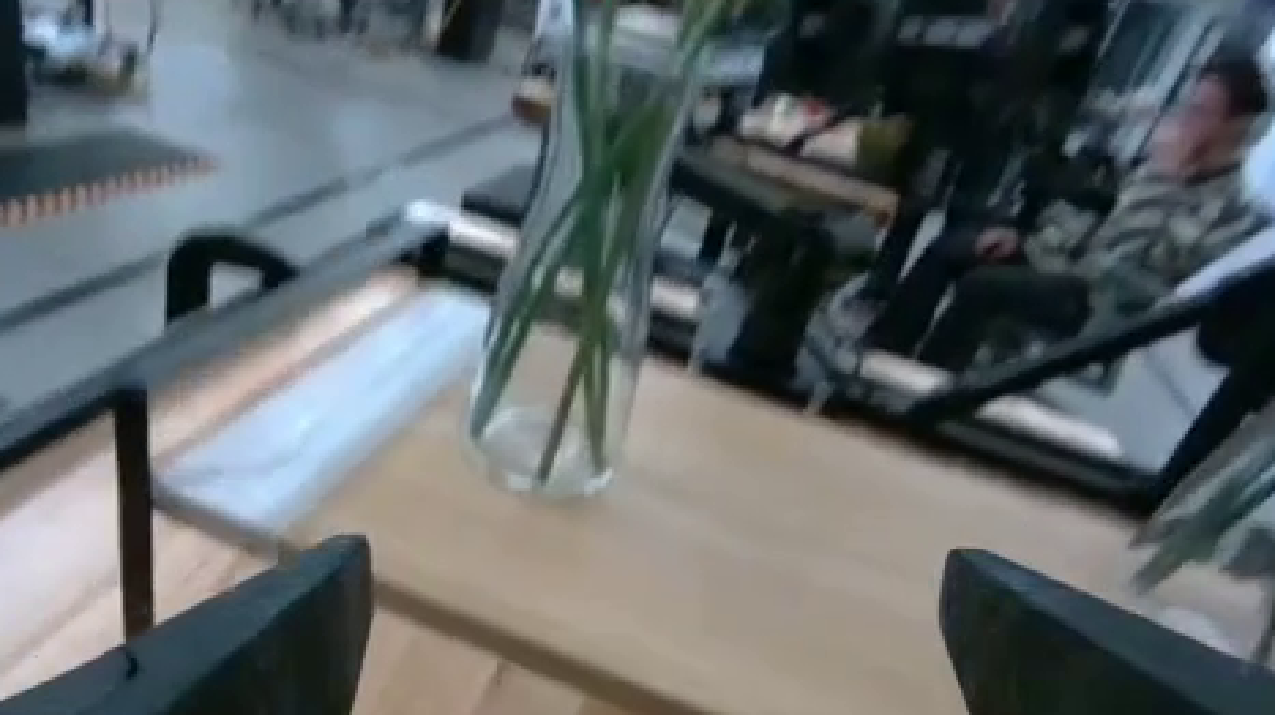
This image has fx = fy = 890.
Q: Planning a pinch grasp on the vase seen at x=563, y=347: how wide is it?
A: Best guess: 4.4 cm.
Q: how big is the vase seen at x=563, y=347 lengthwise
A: My estimate is 14.9 cm.
